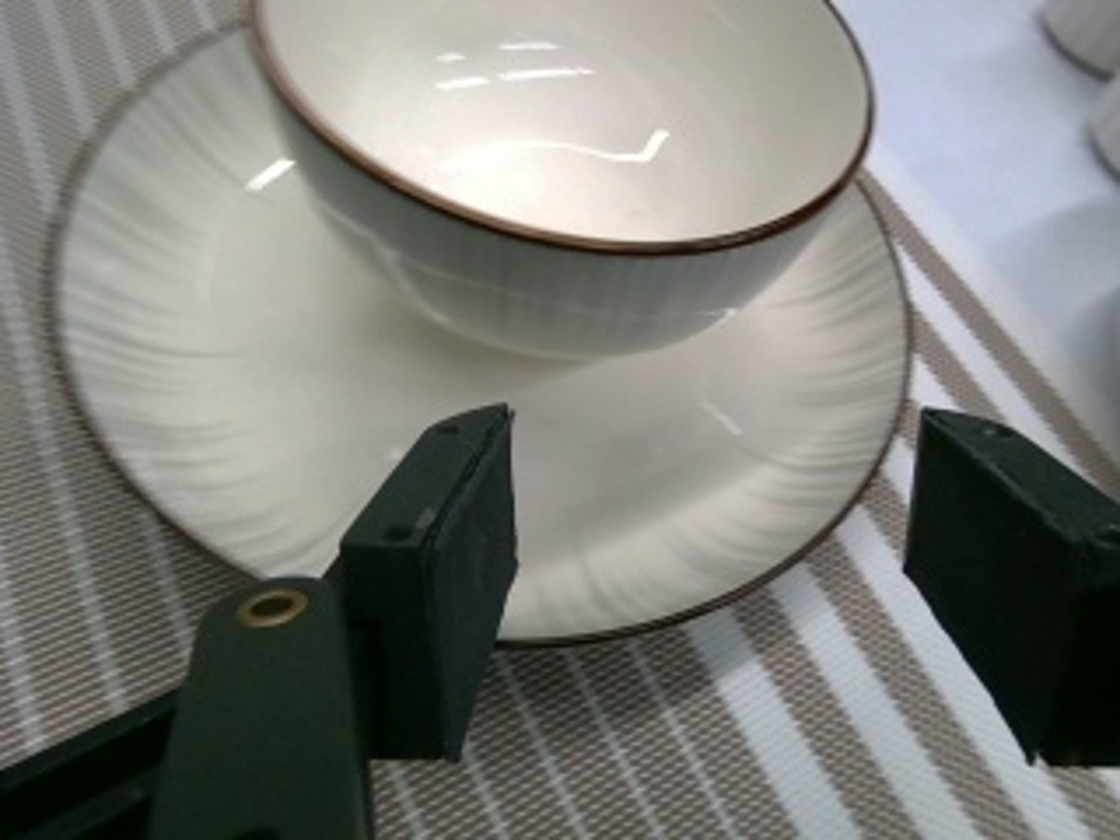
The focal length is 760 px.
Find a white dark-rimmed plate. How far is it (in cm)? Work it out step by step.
Location: (264, 376)
Edge pixels: (56, 259), (878, 464)
Size in pixels = √((878 − 56)² + (464 − 259)²) = 847 px
True size ≈ 16.4 cm
Distance from the camera = focal length × true size ÷ size in pixels = 760 × 16.4 ÷ 847 = 14.7 cm
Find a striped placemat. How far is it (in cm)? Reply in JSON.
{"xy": [789, 719], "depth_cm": 15.9}
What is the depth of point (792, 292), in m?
0.202
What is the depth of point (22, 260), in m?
0.173
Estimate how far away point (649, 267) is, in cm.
12.1
